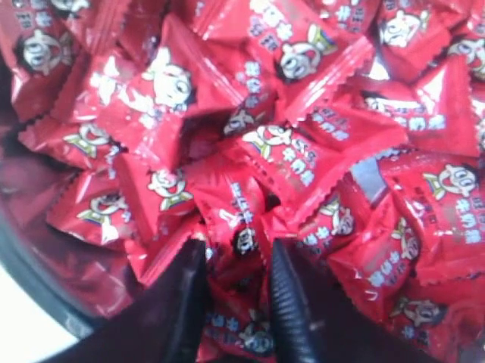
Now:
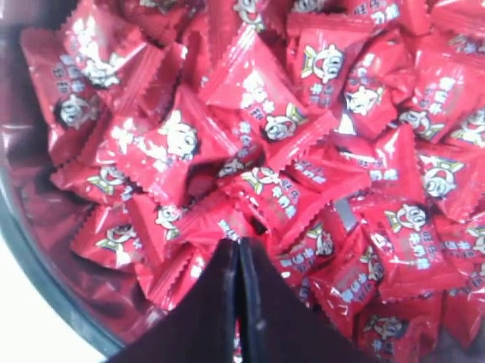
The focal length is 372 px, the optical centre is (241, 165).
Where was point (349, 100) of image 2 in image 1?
[383, 30]
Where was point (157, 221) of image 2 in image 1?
[150, 186]
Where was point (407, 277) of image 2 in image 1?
[452, 254]
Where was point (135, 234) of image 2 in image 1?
[125, 205]
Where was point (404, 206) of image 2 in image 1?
[447, 167]
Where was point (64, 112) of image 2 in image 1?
[28, 52]
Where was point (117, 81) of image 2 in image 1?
[86, 4]
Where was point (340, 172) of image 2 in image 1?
[369, 124]
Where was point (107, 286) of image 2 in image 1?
[96, 266]
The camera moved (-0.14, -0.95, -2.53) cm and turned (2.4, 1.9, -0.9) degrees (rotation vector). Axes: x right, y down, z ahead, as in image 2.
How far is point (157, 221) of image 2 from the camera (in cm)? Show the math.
Match in image 1: (150, 186)
Lens distortion: small
With the camera's turn undone = (150, 186) rotated by (-2.4, -1.9, 0.9) degrees = (136, 200)
Disparity in x = 136 − 157 = -21 px
Pixels from centre = 136 − 241 = -105 px
Depth = (focal length × move right − pixels from centre × move ahead) ÷ disparity = (372 × (-0.14) − (-105) × (-2.53)) ÷ (-21) = (-52.08 − 265.65) ÷ (-21) = -317.73 ÷ (-21) = 15.1 cm
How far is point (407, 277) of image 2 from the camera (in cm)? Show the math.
Match in image 1: (452, 254)
Lens distortion: small
With the camera's turn undone = (452, 254) rotated by (-2.4, -1.9, 0.9) degrees = (437, 272)
Disparity in x = 437 − 407 = 30 px
Pixels from centre = 437 − 241 = 196 px
Depth = (focal length × move right − pixels from centre × move ahead) ÷ disparity = (372 × (-0.14) − 196 × (-2.53)) ÷ 30 = (-52.08 − (-495.88)) ÷ 30 = 443.8 ÷ 30 = 14.8 cm
